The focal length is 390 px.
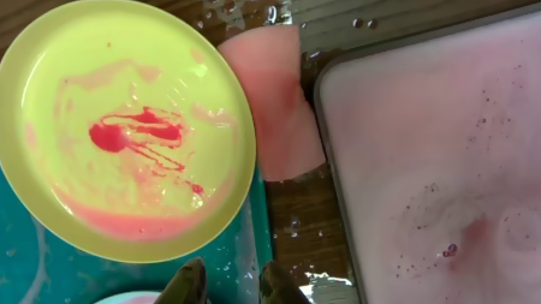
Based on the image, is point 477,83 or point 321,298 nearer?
point 477,83

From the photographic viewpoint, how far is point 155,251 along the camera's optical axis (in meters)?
0.29

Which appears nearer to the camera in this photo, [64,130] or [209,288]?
[64,130]

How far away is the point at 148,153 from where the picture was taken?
27.4cm

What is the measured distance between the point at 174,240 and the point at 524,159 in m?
0.25

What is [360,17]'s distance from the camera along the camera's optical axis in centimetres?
26.4

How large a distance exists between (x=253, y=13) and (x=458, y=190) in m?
0.18

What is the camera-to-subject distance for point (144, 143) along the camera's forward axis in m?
0.27

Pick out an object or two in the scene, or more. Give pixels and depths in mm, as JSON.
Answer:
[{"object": "pink sponge", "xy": [269, 105], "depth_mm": 247}, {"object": "pink tray", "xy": [475, 165], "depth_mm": 275}]

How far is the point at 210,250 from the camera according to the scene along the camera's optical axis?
0.980 ft

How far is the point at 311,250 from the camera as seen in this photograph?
0.988 ft

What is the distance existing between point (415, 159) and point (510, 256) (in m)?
0.10

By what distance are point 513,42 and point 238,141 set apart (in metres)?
0.18

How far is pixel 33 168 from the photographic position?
27.4 centimetres

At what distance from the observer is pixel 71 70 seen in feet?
0.83

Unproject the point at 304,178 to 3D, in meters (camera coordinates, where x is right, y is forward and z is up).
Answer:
(0.024, 0.289, -0.019)

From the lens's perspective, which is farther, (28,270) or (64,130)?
(28,270)

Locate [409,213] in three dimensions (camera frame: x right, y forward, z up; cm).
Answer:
(9.6, 28.4, -4.2)
